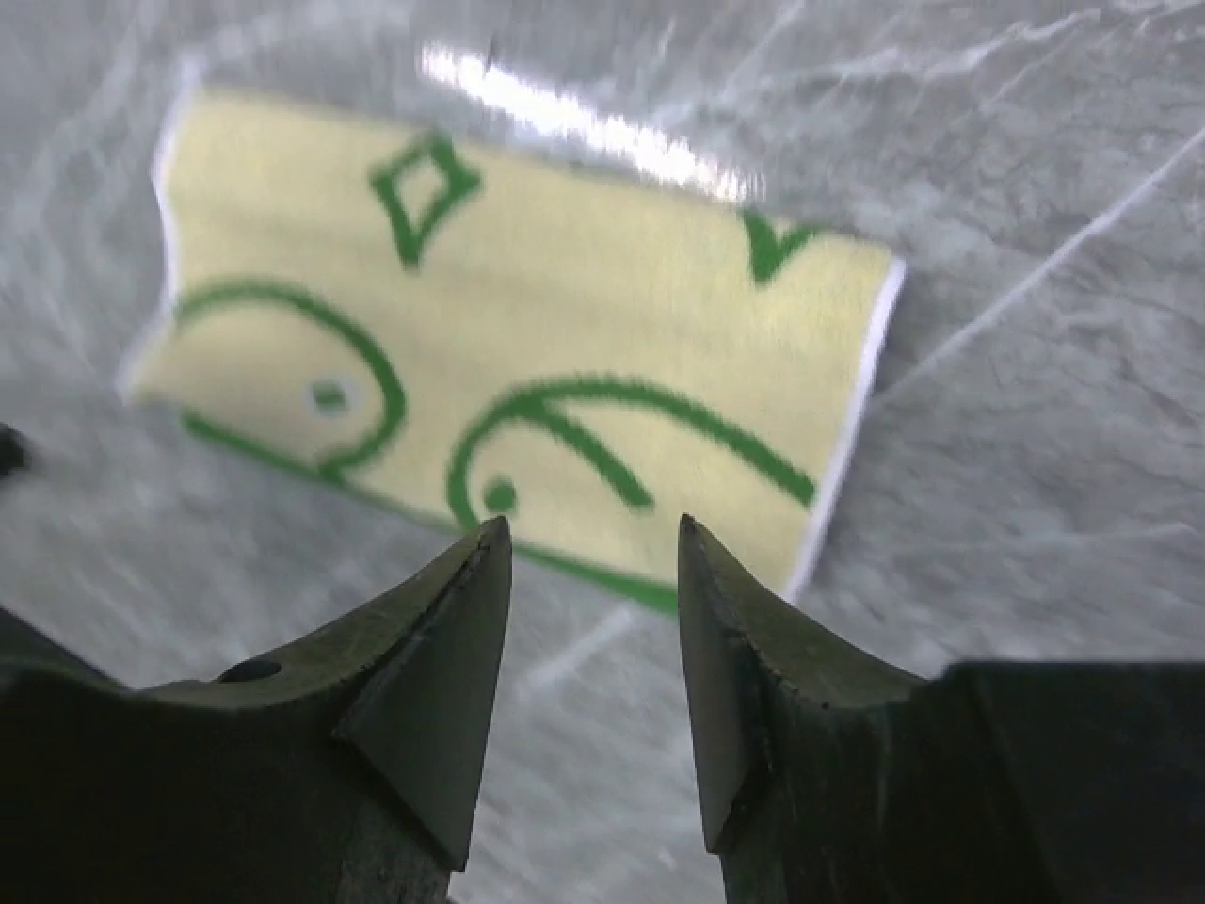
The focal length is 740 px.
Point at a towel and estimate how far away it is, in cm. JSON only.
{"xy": [458, 330], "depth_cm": 25.3}
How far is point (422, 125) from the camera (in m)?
0.252
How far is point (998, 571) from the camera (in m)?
0.228
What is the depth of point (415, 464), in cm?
25.5
